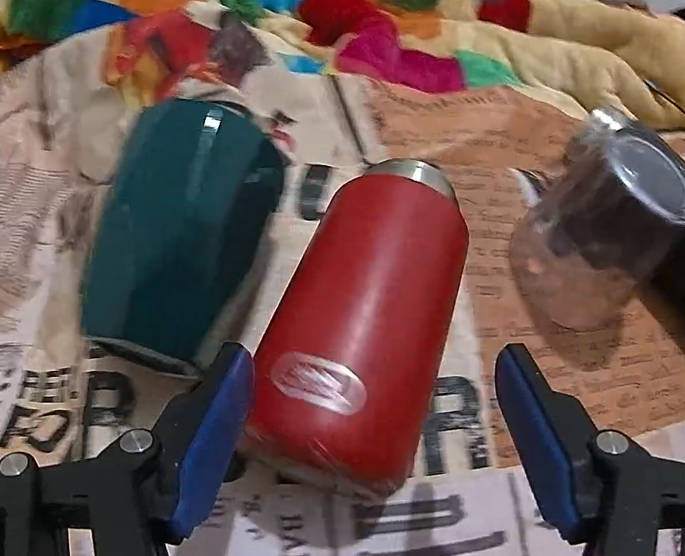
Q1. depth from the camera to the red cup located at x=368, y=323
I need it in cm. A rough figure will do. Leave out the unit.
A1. 13

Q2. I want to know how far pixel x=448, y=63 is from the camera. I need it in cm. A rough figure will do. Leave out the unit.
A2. 49

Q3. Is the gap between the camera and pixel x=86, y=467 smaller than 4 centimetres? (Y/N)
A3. N.

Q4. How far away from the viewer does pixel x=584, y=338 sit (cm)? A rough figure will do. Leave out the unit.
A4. 20

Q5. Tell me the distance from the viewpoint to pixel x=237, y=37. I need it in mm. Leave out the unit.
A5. 335

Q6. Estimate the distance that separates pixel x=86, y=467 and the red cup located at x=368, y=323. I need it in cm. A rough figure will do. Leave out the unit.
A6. 9

